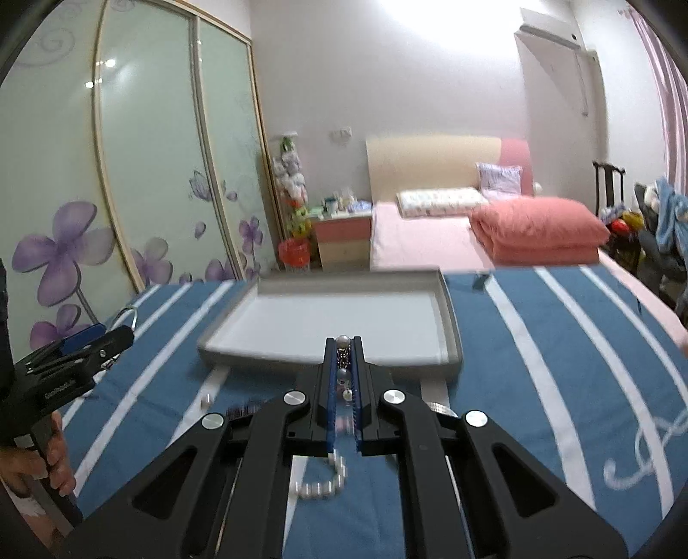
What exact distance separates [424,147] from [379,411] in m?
2.271

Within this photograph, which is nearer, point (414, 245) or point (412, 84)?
point (414, 245)

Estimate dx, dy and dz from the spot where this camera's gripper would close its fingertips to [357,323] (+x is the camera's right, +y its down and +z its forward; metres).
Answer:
(0.018, 0.026, 0.243)

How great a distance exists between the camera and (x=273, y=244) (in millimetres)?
2337

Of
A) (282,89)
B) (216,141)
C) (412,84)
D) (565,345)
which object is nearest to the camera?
(565,345)

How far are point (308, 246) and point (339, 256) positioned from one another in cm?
28.9

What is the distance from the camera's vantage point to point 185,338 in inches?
15.11

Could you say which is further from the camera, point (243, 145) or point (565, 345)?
point (243, 145)

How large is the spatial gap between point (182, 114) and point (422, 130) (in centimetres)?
181.3

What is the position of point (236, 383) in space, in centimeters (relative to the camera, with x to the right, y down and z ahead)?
(-13.3, 12.9, 29.2)

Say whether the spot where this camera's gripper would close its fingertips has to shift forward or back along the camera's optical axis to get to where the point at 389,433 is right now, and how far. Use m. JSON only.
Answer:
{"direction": "back", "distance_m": 0.065}

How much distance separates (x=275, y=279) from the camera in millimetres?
479

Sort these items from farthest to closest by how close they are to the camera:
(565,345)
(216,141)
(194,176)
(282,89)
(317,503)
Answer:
(282,89) > (216,141) > (194,176) > (565,345) > (317,503)

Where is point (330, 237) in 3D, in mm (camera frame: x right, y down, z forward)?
(-102, -335, 2106)

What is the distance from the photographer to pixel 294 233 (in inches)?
89.15

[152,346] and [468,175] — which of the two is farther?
[468,175]

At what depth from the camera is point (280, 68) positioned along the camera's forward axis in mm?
1772

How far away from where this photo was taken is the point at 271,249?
228.8cm

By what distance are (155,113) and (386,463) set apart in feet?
5.229

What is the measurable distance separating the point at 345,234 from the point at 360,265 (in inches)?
11.19

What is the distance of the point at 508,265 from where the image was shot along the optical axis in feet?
3.490

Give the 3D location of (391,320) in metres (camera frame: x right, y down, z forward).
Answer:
(0.067, 0.059, 0.366)

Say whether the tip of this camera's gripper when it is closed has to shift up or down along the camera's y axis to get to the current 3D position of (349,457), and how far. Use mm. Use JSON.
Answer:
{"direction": "down", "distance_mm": 122}

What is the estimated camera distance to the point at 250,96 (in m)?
1.800

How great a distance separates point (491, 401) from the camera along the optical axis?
218mm

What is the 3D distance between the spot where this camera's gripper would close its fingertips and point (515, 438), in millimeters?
197

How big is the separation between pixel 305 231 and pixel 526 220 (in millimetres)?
1716
